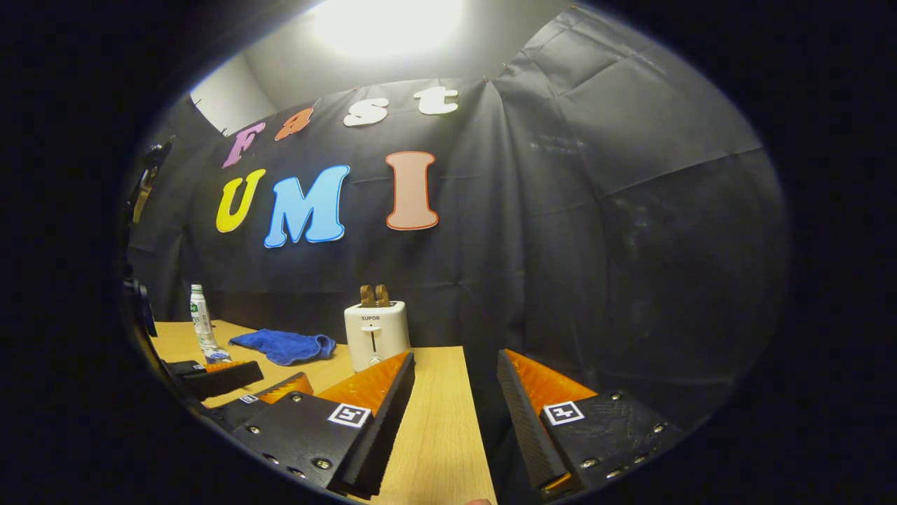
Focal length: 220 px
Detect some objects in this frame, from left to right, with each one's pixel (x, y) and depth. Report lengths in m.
- blue cloth: [284, 348], 0.419 m
- colorful letter cutout: [292, 208], 0.650 m
- colorful letter cutout: [299, 120], 0.723 m
- colorful letter cutout: [362, 112], 0.748 m
- white toaster: [376, 332], 0.372 m
- colorful letter cutout: [412, 211], 0.684 m
- colorful letter cutout: [432, 102], 0.763 m

